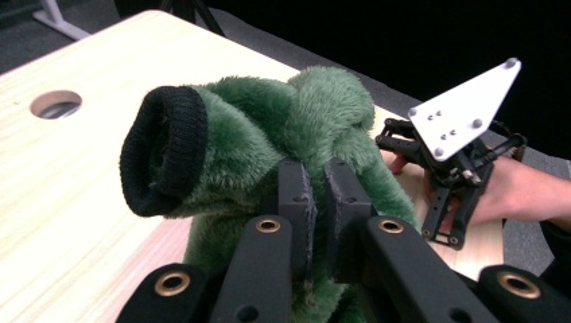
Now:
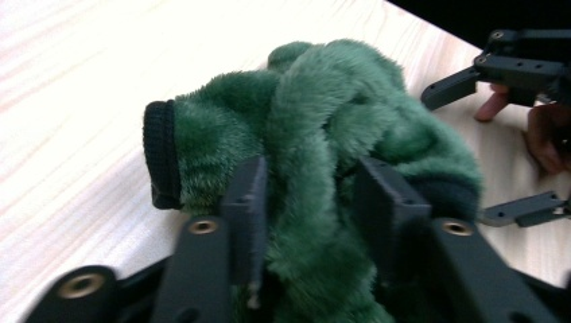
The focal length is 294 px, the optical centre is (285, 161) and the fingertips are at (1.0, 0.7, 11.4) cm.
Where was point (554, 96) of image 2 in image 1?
[419, 162]
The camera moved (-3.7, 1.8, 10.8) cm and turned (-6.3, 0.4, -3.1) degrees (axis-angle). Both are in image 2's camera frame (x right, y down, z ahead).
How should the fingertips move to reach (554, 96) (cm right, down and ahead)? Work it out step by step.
Same point in image 1: (419, 162)
Lens distortion: small
Corrected for the turn = (419, 162) rotated by (6.3, -0.4, 3.1) degrees = (418, 137)
Shift in x = 418 - 554 = -136 px
Pixels from centre = 418 - 285 = 133 px
Depth = (focal length × move right - pixels from centre × move ahead) / shift = (294 × (-3.7) - 133 × 10.8) / (-136) = (-1087.8 - 1436.4) / (-136) = -2524.2 / (-136) = 18.6 cm
Right of the camera ≈ 17.2 cm
Down from the camera ≈ -4.2 cm
Offset = (right, down, depth) - fingertips = (17.2, -4.2, 18.6) - (1.0, 0.7, 11.4) = (16.2, -4.9, 7.2) cm
If I closed now, would that point be between the fingertips? no
